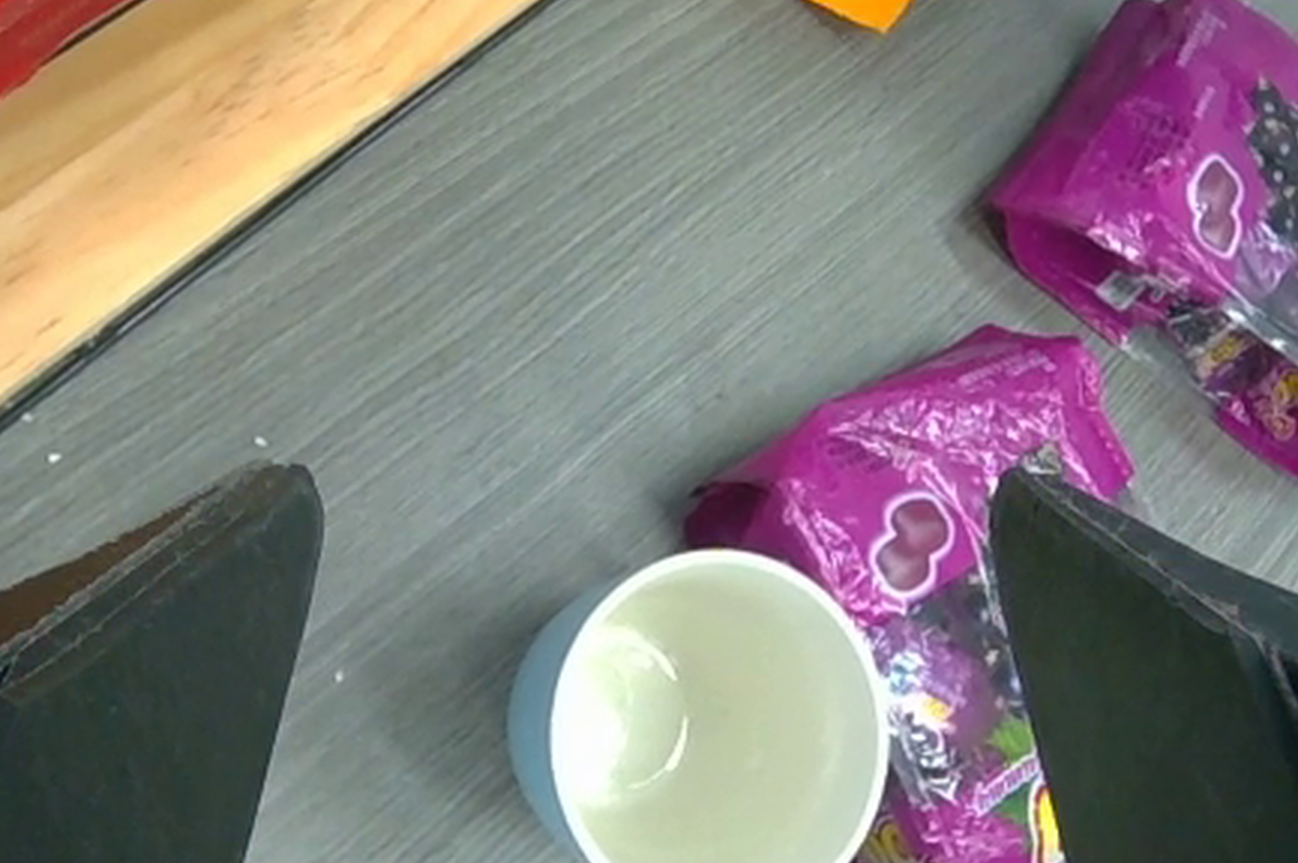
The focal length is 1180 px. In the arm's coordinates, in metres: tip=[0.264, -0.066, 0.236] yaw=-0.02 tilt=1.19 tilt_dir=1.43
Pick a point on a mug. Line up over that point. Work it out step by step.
Mug: at (696, 714)
Going straight down, the gripper lands at: (451, 614)
Offset right in the image ≈ 0.071 m
Offset up in the image ≈ -0.030 m
Image right, in the arm's axes = (cos(yaw), sin(yaw)) = (cos(-0.02), sin(-0.02)) = (1.000, -0.020)
Image up, in the arm's axes = (-sin(yaw), cos(yaw)) = (0.020, 1.000)
Move = offset right × image right + offset up × image up = 0.071 × (1.000, -0.020) + (-0.030) × (0.020, 1.000) = (0.070, -0.031) m
Goal = tip + move = (0.264, -0.066) + (0.070, -0.031) = (0.334, -0.097) m
Length of the move = √(0.070² + (-0.031)²) = 0.077 m
Already lined up (within 0.02 m)? 0.077 ≥ 0.02, so no
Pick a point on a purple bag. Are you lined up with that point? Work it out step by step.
Purple bag: at (1224, 196)
Going straight down, the gripper lands at: (451, 614)
Offset right in the image ≈ 0.261 m
Offset up in the image ≈ 0.146 m
Image right, in the arm's axes = (cos(yaw), sin(yaw)) = (cos(-0.02), sin(-0.02)) = (1.000, -0.020)
Image up, in the arm's axes = (-sin(yaw), cos(yaw)) = (0.020, 1.000)
Move = offset right × image right + offset up × image up = 0.261 × (1.000, -0.020) + 0.146 × (0.020, 1.000) = (0.264, 0.141) m
Goal = tip + move = (0.264, -0.066) + (0.264, 0.141) = (0.528, 0.075) m
Length of the move = √(0.264² + 0.141²) = 0.299 m
Lined up (within 0.02 m)? 0.299 ≥ 0.02, so no
